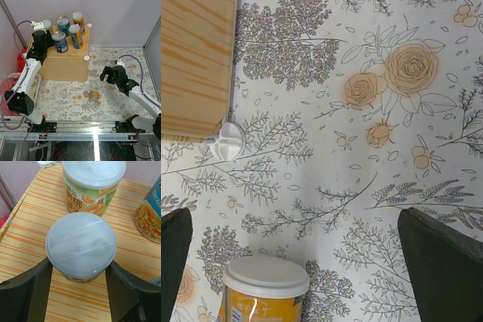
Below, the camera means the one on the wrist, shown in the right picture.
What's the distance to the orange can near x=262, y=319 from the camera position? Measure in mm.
approximately 251 millimeters

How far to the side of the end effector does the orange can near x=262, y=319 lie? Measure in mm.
24 millimeters left

